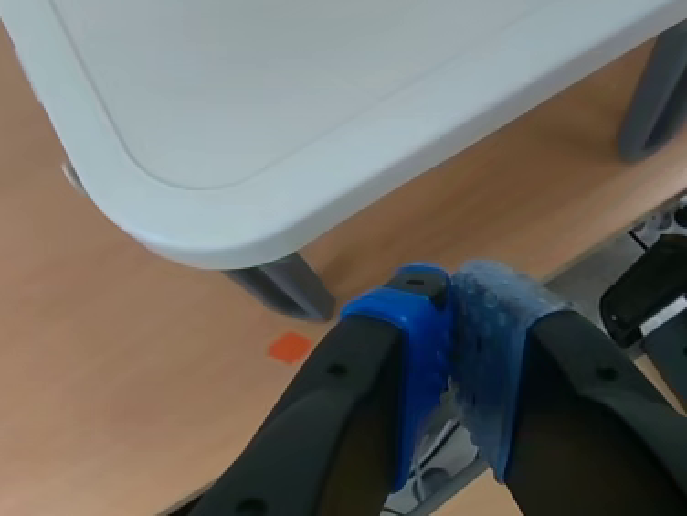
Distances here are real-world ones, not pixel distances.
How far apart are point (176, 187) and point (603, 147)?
0.322m

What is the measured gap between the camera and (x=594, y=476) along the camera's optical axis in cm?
8.4

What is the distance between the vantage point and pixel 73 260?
52.1cm

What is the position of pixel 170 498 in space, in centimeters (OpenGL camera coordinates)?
(-11.1, -15.6, -46.8)

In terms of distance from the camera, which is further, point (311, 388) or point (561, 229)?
point (561, 229)

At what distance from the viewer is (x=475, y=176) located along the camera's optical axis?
1.596ft

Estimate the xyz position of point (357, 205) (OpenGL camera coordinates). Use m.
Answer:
(0.006, 0.020, -0.274)

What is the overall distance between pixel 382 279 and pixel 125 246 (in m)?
0.185

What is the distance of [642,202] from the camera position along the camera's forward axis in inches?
18.34

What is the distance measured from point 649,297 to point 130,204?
1.195 feet

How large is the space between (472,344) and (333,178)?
0.489ft

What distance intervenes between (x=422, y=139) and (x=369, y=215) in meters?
0.233

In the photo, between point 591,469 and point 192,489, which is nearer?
point 591,469

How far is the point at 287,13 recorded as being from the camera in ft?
0.911

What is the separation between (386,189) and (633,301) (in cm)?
30.7

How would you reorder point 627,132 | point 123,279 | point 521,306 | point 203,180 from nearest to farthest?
point 521,306 < point 203,180 < point 627,132 < point 123,279

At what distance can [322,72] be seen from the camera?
269 mm

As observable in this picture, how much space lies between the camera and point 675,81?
368mm

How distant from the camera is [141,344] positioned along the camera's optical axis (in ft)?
1.628

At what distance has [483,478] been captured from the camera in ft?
1.405

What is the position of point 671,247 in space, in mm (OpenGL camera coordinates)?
(205, 6, -438)

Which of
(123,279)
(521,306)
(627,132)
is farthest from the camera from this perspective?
(123,279)
